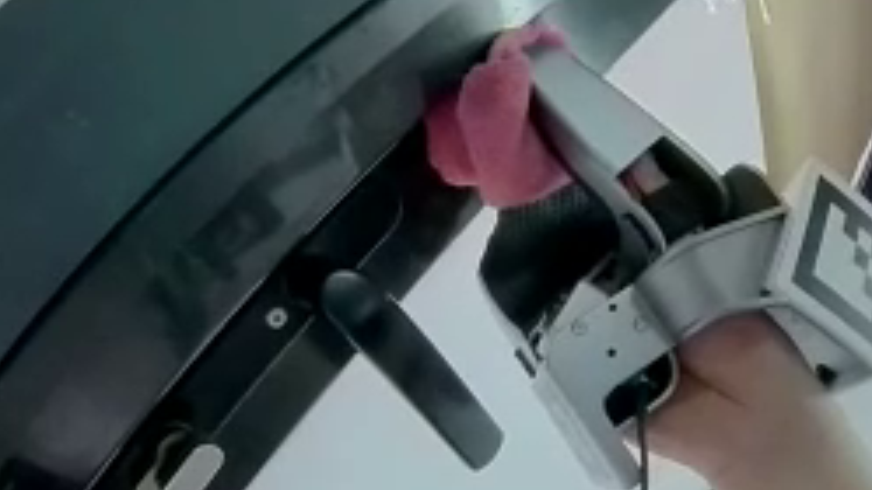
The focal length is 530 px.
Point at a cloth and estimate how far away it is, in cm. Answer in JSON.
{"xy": [499, 117], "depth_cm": 20.5}
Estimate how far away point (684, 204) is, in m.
0.193
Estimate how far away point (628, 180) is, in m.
0.194
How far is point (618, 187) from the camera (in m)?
0.195
